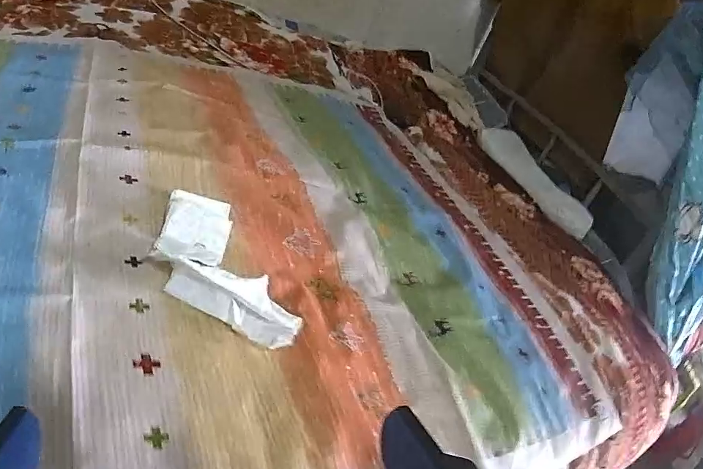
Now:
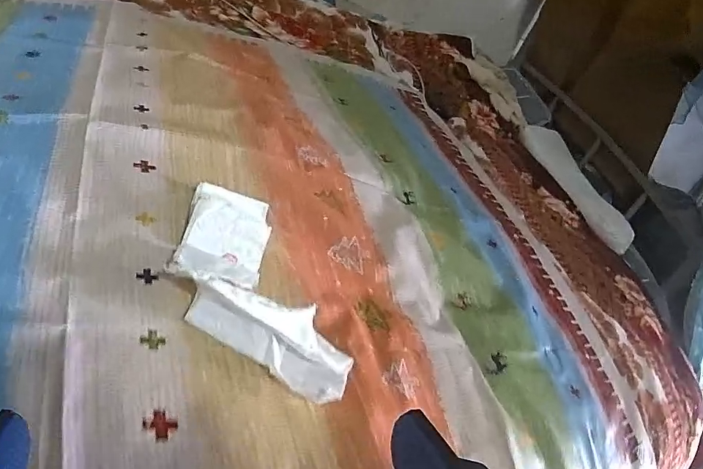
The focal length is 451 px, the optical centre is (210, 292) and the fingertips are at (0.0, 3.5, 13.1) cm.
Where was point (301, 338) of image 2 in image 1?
[257, 302]
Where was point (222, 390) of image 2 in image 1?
[194, 340]
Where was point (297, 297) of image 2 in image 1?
[254, 273]
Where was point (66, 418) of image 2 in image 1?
[74, 359]
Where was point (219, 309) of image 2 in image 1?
[190, 282]
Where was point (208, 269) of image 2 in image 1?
[181, 252]
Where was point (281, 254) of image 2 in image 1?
[242, 244]
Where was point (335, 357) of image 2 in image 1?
[286, 316]
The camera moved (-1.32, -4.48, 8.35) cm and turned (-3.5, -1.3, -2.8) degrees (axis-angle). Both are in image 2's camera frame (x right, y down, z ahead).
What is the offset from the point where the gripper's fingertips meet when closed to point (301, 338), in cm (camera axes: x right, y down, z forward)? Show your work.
Match in image 1: (257, 302)
Lens distortion: small
Without the rotation = (257, 302) rotated by (3.5, 1.3, 2.8) degrees = (268, 277)
Shift in y = 277 - 338 = -61 px
Pixels from centre = 277 - 292 = -15 px
Depth = (focal length * move down - pixels from centre * move ahead) / shift = (451 * (-4.48) - (-15) * 8.35) / (-61) = (-2020.48 - (-125.25)) / (-61) = -1895.23 / (-61) = 31.1 cm
Right of the camera = (x - centre x) * depth / focal length = (301 - 210) * 31.1 / 451 = 6.3 cm
Down from the camera = (y - centre y) * depth / focal length = (338 - 292) * 31.1 / 451 = 3.2 cm
From the fingertips = (right, down, depth) - fingertips = (6.3, 3.2, 31.1) - (0.0, 3.5, 13.1) = (6.3, -0.3, 18.0) cm
Would the fingertips close on that exact spot? no
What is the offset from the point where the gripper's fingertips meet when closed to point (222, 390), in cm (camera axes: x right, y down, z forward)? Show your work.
Match in image 1: (194, 340)
Lens distortion: small
Without the rotation = (194, 340) rotated by (3.5, 1.3, 2.8) degrees = (203, 312)
Shift in y = 312 - 390 = -78 px
Pixels from centre = 312 - 292 = 20 px
Depth = (focal length * move down - pixels from centre * move ahead) / shift = (451 * (-4.48) - 20 * 8.35) / (-78) = (-2020.48 - 167) / (-78) = -2187.48 / (-78) = 28.0 cm
Right of the camera = (x - centre x) * depth / focal length = (222 - 210) * 28.0 / 451 = 0.7 cm
Down from the camera = (y - centre y) * depth / focal length = (390 - 292) * 28.0 / 451 = 6.1 cm
From the fingertips = (right, down, depth) - fingertips = (0.7, 6.1, 28.0) - (0.0, 3.5, 13.1) = (0.7, 2.6, 14.9) cm
Would the fingertips close on that exact spot? no
